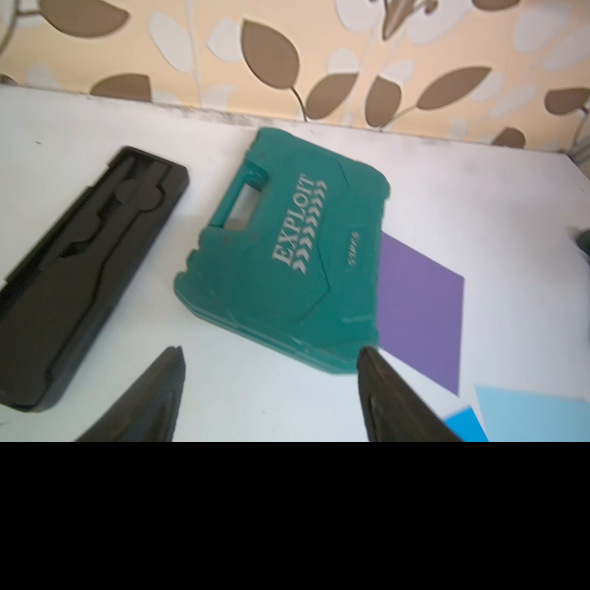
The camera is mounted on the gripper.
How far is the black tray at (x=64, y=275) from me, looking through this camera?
20.1cm
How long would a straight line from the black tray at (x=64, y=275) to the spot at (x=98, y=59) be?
28.4cm
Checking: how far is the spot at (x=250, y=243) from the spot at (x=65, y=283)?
16.6cm
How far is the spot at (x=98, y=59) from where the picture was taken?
31.1cm
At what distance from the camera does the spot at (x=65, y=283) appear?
19.9cm
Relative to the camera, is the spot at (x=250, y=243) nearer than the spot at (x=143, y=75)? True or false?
true
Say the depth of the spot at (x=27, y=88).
32.1cm
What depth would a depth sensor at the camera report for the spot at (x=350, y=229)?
28.0cm
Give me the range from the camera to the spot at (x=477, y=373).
30.1cm
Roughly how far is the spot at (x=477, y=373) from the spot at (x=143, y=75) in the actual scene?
55.6cm
